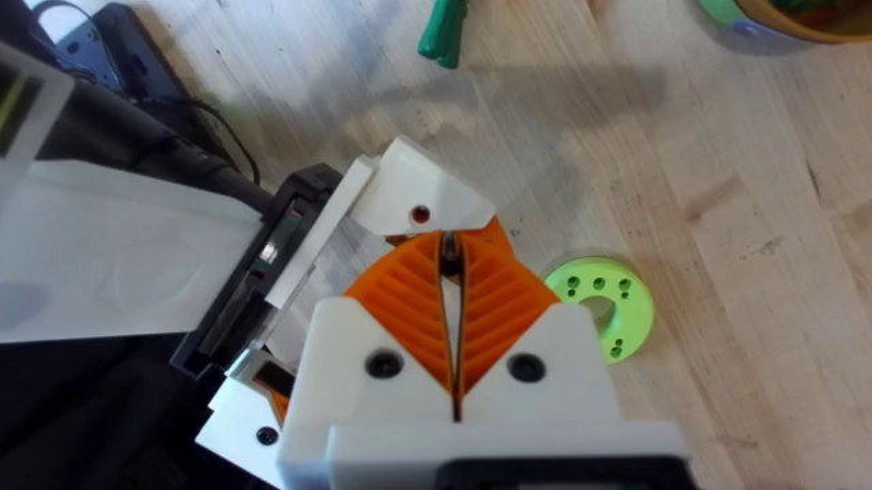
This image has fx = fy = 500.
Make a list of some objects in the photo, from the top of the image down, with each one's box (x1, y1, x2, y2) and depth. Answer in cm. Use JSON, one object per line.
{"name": "green plastic object", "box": [418, 0, 467, 68], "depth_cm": 33.6}
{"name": "black power strip", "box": [57, 3, 232, 161], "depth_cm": 37.2}
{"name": "lime green ring", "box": [545, 257, 654, 363], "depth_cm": 39.0}

